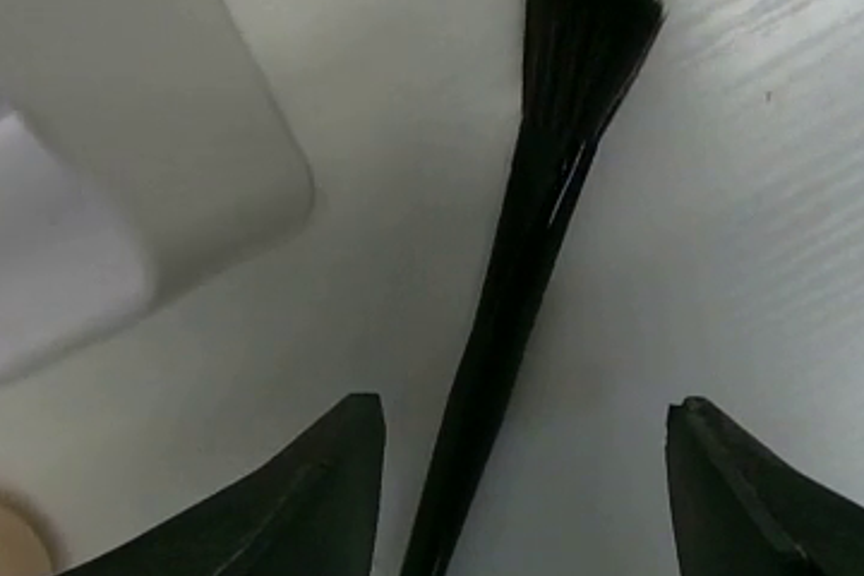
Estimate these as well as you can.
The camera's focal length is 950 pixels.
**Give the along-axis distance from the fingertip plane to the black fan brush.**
67mm

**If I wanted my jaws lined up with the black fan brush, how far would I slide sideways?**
right 12mm

